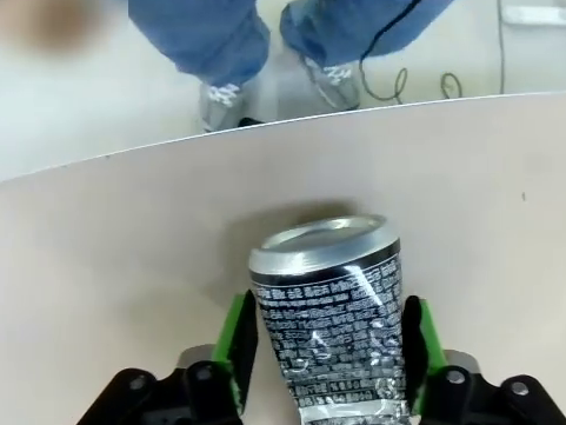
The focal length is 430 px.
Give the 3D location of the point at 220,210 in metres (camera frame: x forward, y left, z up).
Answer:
(0.159, 0.023, 0.001)

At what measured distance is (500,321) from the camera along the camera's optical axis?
17.8 cm

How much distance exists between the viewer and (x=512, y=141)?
169mm

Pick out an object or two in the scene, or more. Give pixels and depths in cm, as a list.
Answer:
- table [77,270]: 15.6 cm

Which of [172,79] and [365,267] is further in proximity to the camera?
[172,79]

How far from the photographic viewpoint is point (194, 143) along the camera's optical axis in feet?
0.51

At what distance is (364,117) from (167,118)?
0.85 m

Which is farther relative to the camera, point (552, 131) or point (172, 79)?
point (172, 79)

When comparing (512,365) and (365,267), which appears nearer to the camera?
(365,267)

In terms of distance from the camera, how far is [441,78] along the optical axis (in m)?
1.05

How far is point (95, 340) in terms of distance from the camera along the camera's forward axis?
160 mm

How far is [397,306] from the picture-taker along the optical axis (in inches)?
4.89

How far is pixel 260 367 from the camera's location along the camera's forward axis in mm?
169

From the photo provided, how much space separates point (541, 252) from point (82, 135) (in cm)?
98.1

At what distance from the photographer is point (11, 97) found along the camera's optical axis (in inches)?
35.36

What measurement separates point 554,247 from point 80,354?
0.22 m

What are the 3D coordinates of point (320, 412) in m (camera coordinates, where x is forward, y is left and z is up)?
(0.131, -0.012, -0.066)

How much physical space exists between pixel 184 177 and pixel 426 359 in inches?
4.13
